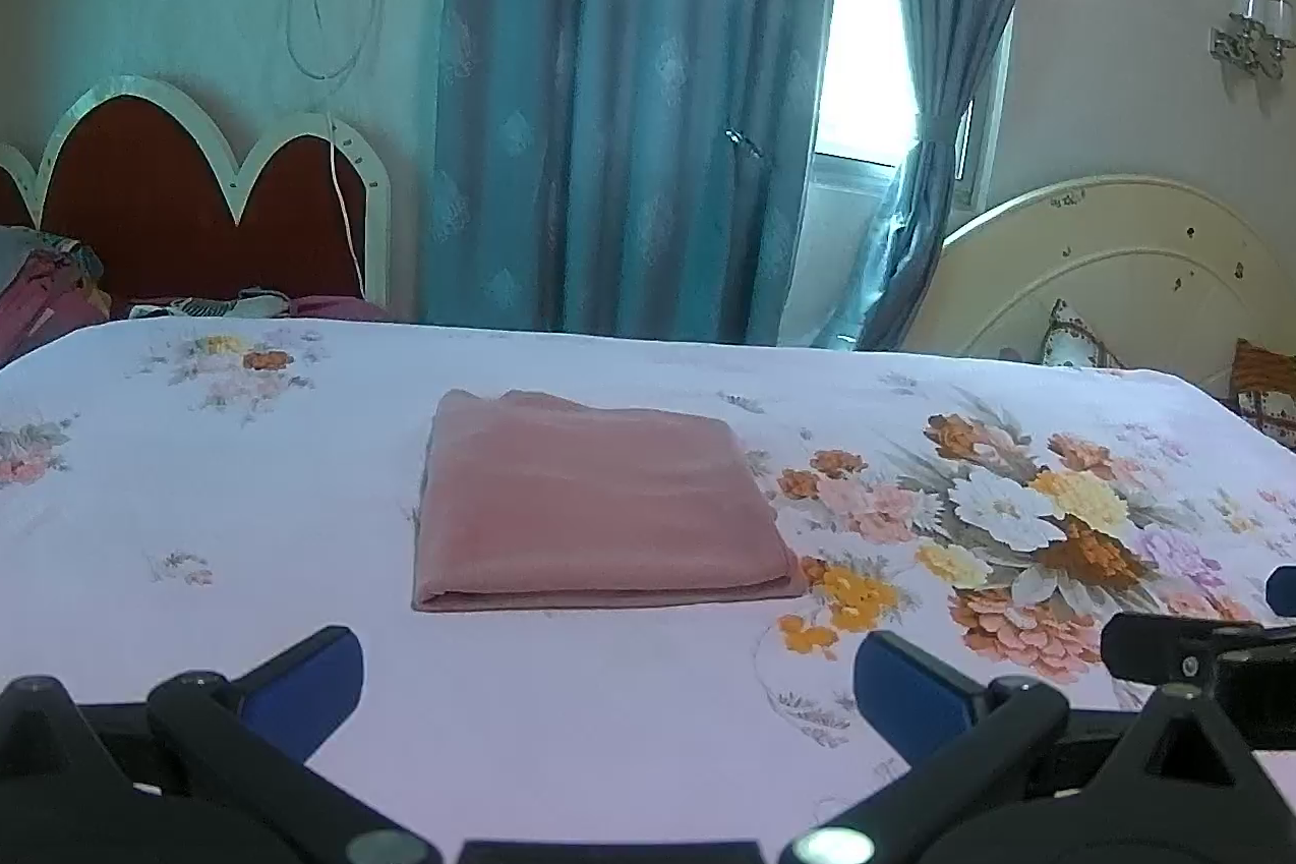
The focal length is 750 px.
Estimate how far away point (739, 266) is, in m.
1.597
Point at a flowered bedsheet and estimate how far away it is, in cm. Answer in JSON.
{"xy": [224, 498], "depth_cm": 42.8}
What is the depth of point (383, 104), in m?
1.497
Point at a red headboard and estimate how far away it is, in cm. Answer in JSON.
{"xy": [203, 192], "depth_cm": 149.7}
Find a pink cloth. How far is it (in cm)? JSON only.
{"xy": [595, 505], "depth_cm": 47.5}
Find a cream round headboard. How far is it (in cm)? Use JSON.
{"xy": [1129, 284], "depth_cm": 163.9}
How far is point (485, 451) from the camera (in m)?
0.532
